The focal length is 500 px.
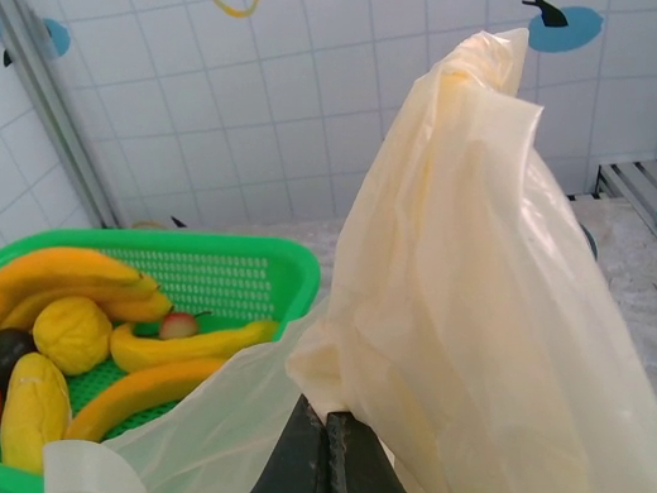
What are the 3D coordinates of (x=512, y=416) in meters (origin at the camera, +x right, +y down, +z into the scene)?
(0.027, 0.025, 0.072)

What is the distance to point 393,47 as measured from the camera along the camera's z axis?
23.93 inches

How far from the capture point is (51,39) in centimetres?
63.9

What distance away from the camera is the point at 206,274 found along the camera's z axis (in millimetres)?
490

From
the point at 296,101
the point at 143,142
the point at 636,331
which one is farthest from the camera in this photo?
the point at 143,142

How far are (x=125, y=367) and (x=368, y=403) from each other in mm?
432

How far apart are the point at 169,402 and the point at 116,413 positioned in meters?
0.04

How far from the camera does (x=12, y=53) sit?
0.62 m

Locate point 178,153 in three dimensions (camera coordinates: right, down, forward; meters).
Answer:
(-0.219, -0.136, 0.720)

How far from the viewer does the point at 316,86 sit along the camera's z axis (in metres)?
0.64

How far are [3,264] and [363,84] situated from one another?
468 millimetres

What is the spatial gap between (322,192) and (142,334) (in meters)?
0.34

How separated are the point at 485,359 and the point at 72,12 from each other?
719 mm

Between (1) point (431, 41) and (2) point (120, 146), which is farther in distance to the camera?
(2) point (120, 146)

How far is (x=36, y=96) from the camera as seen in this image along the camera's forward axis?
0.65 m

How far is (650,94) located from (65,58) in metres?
0.76

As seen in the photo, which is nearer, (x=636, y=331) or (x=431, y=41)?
(x=636, y=331)

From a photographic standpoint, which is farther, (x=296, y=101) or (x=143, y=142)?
(x=143, y=142)

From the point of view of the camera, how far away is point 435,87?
0.272 feet

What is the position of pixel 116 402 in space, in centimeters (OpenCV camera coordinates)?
(-17.8, 13.1, 41.2)

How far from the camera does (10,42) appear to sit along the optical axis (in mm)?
614

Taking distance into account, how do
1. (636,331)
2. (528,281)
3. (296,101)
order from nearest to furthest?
(528,281) < (636,331) < (296,101)

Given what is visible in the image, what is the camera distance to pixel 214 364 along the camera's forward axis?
1.406 feet
